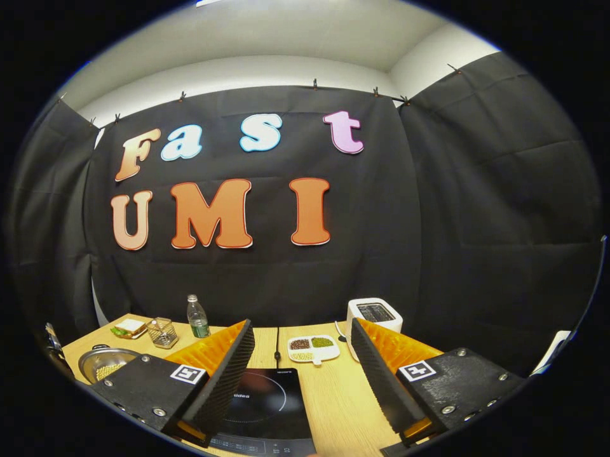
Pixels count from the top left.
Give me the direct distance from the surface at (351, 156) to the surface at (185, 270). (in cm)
97 cm
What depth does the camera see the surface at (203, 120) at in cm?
81 cm
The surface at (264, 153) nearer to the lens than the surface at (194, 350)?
No
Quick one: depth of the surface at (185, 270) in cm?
78 cm
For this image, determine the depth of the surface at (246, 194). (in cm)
83 cm
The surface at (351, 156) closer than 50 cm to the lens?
No
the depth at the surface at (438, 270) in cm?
78 cm
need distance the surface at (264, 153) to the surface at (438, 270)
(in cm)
101 cm
